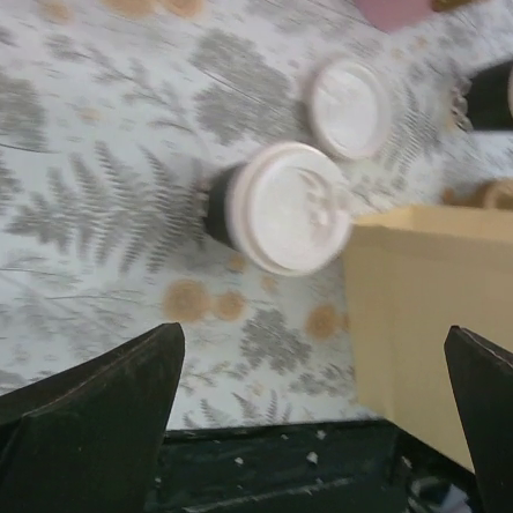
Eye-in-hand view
**Would you need to subtract from the loose white lid's x-coordinate to reach the centre's x? Return JSON.**
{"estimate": "yes"}

**Would panning the wrist camera slightly right bring the loose white lid nearer the image centre? Return JSON.**
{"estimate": "yes"}

**Applying a synthetic depth-of-field filter focused right near the lens, which would lose less detail, the takeout coffee or the loose white lid? Return JSON.**
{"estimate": "the takeout coffee"}

**If this photo were rotated 90 degrees counterclockwise, would the open brown paper bag at (502, 312) end up nearer the bottom or top? Return JSON.**
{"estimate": "top"}

